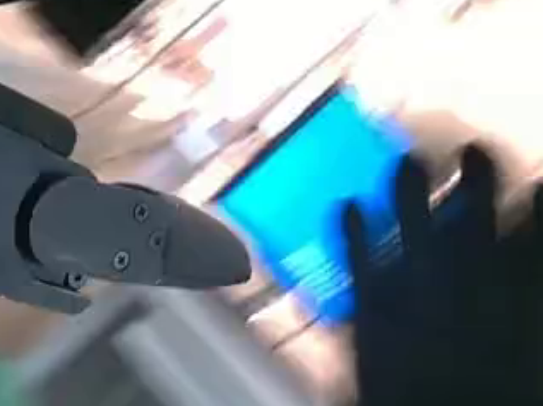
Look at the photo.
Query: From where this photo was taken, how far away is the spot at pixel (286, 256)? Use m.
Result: about 1.27 m
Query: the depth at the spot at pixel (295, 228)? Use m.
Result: about 1.26 m
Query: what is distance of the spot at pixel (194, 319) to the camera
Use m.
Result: about 1.13 m
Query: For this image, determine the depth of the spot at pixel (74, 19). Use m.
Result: about 1.75 m
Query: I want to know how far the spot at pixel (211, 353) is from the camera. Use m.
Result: about 1.14 m
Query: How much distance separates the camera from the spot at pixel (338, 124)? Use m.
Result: about 1.21 m
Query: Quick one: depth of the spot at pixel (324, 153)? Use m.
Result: about 1.22 m
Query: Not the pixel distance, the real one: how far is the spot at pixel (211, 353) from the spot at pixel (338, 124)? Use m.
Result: about 0.45 m
